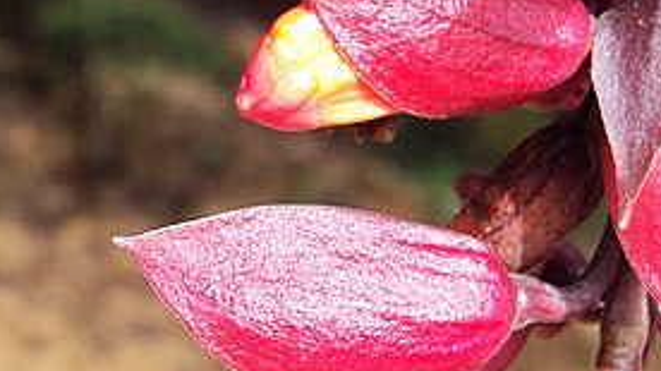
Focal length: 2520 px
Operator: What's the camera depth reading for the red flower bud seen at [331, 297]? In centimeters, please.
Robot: Roughly 16.6 centimeters
